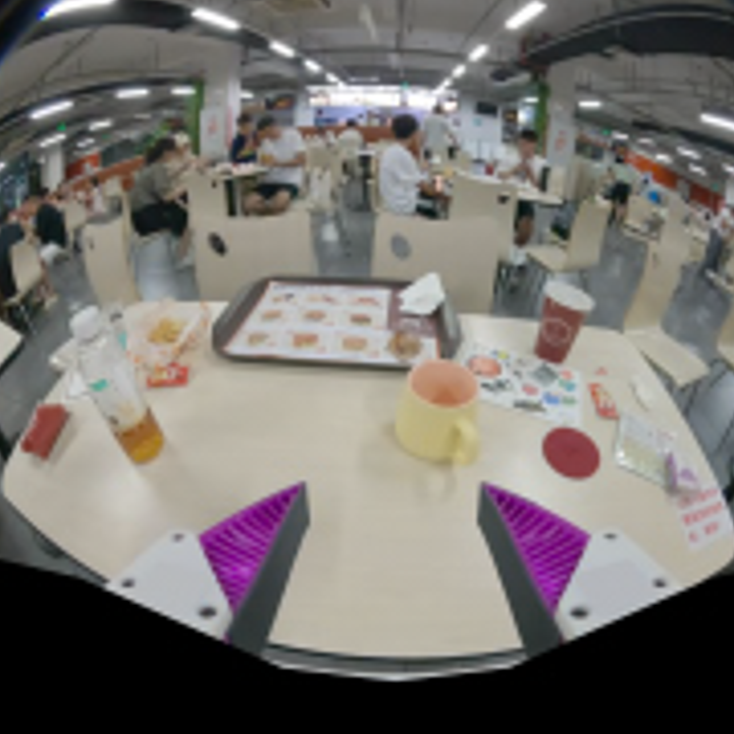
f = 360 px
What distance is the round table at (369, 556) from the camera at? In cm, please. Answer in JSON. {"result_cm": 31.9}
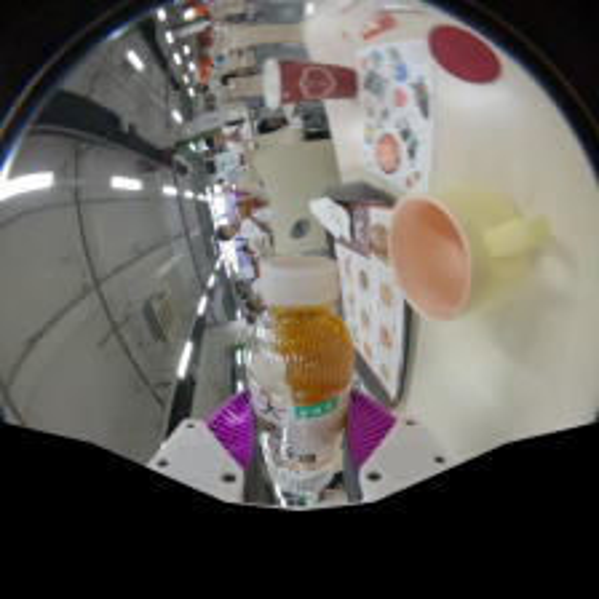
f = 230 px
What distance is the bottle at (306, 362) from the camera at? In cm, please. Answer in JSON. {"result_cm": 9.0}
